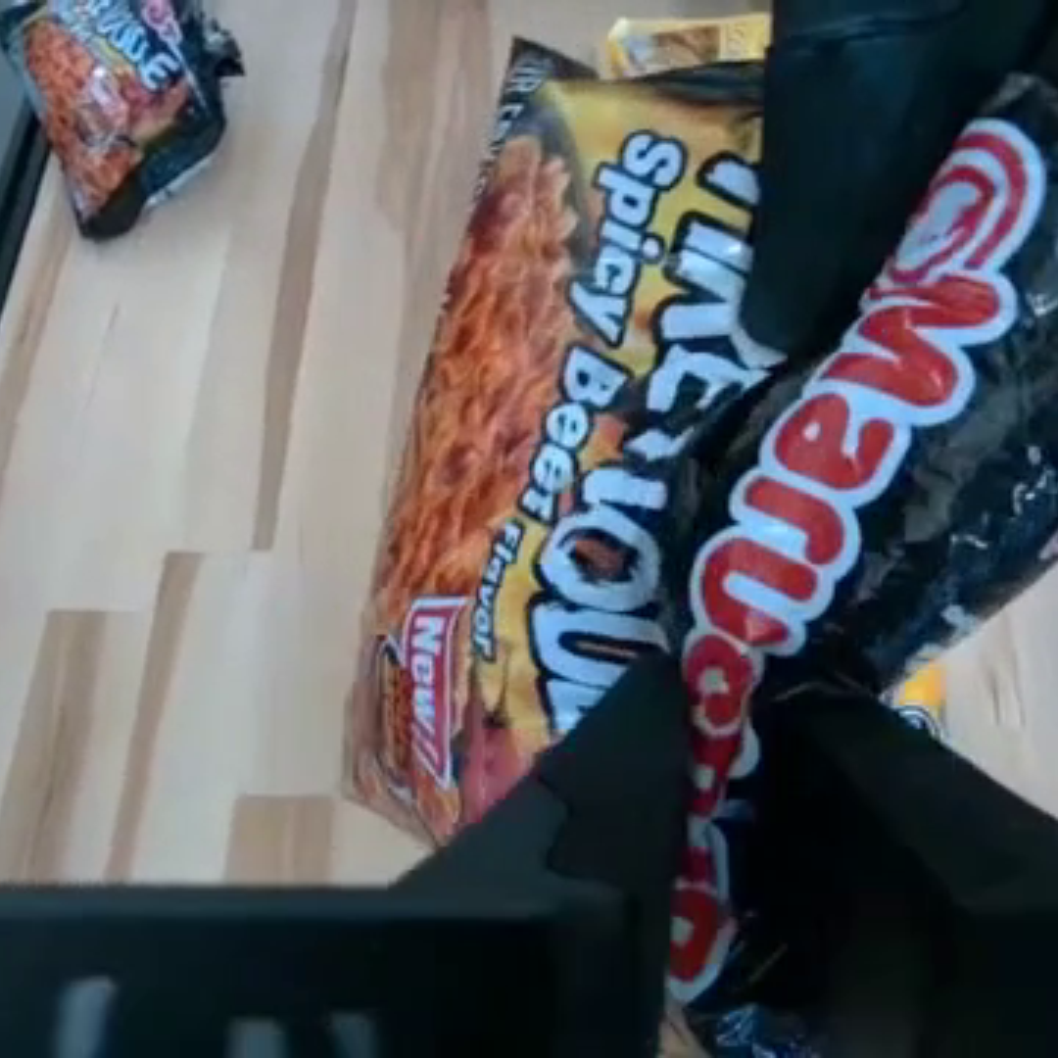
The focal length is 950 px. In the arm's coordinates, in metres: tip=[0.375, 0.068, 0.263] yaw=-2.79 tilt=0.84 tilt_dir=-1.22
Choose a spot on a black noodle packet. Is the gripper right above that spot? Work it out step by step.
Black noodle packet: pixel (894, 480)
Spot straight below the gripper: (726, 699)
Gap right in the image ≈ 0.013 m
Gap up in the image ≈ 0.012 m
Image right, in the arm's axes = (cos(yaw), sin(yaw)) = (cos(-2.79), sin(-2.79)) = (-0.939, -0.344)
Image up, in the arm's axes = (-sin(yaw), cos(yaw)) = (0.344, -0.939)
Move = gap right × image right + gap up × image up = 0.013 × (-0.939, -0.344) + 0.012 × (0.344, -0.939) = (-0.008, -0.016) m
Goal = tip + move = (0.375, 0.068) + (-0.008, -0.016) = (0.367, 0.052) m
Distance to move = √((-0.008)² + (-0.016)²) = 0.018 m
Lined up (within 0.02 m)? 0.018 < 0.02, so yes
